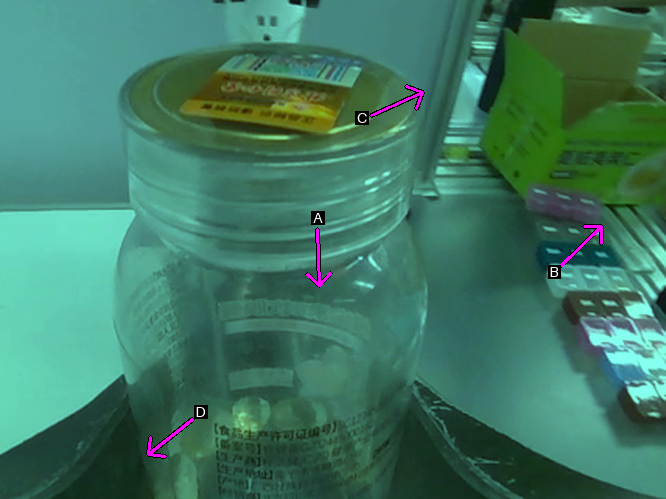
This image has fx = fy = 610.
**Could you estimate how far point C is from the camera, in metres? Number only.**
0.809

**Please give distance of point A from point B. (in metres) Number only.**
0.850

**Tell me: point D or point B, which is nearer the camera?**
point D

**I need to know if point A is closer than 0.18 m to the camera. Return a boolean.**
True

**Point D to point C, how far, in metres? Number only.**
0.757

